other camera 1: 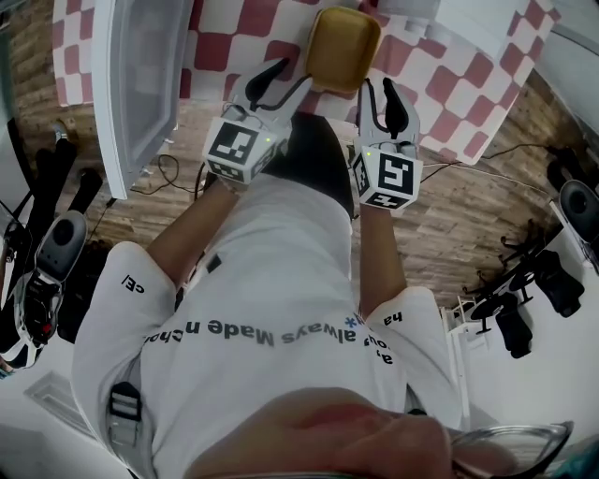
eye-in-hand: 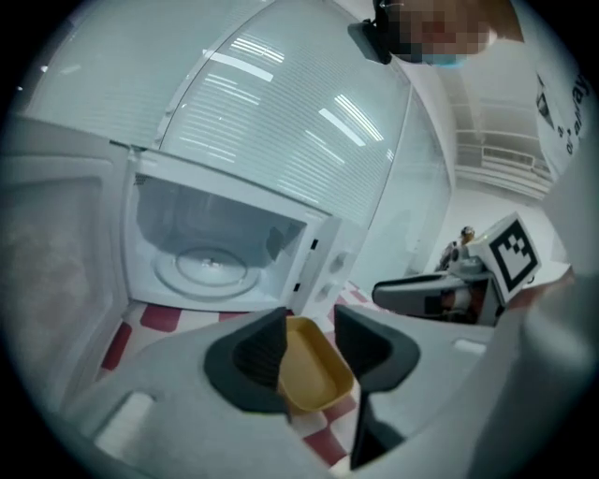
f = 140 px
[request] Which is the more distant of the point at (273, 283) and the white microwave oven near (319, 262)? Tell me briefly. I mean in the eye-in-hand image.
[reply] Probably the point at (273, 283).
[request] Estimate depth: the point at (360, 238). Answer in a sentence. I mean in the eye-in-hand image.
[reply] That's 11.8 in.
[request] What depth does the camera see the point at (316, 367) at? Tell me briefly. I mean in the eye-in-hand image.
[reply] About 8.0 in from the camera.
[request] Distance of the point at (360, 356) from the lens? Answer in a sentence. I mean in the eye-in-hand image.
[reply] That's 2.8 in.
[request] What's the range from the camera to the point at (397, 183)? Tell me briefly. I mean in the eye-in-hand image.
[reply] 37.6 in.
